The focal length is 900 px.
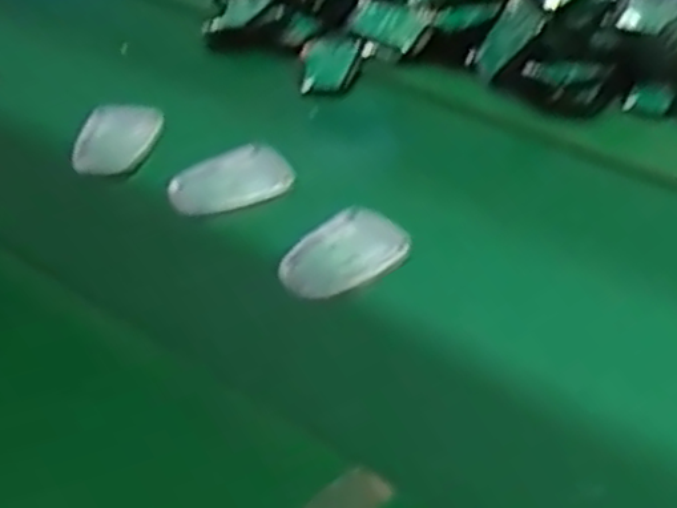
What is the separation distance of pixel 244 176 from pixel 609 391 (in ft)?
1.17

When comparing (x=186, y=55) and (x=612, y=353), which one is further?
(x=186, y=55)

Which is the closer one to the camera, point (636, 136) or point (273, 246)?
point (273, 246)

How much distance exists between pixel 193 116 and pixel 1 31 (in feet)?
0.79

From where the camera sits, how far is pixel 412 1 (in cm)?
96.3

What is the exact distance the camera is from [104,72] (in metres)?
0.99

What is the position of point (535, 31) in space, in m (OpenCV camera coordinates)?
(0.192, -0.217, 0.875)

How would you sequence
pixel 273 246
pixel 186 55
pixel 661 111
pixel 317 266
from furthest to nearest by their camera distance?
pixel 186 55
pixel 661 111
pixel 273 246
pixel 317 266

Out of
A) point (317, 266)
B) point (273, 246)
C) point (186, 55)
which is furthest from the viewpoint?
point (186, 55)

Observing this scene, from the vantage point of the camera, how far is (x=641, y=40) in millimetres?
867

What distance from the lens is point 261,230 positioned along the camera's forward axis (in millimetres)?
751

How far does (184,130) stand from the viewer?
1120 millimetres

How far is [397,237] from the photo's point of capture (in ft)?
2.31

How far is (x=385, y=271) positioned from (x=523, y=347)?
0.432 feet

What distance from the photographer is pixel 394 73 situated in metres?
0.93

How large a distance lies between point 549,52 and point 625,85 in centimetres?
7.9

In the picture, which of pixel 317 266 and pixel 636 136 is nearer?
pixel 317 266

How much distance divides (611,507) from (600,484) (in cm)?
1.5

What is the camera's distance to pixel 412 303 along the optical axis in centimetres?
69.9

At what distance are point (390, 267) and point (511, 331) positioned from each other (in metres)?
0.11

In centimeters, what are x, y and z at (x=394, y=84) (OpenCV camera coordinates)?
(5.9, -17.9, 95.0)

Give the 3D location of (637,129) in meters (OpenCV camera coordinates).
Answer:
(0.287, -0.119, 0.863)

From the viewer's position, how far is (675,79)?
862 mm
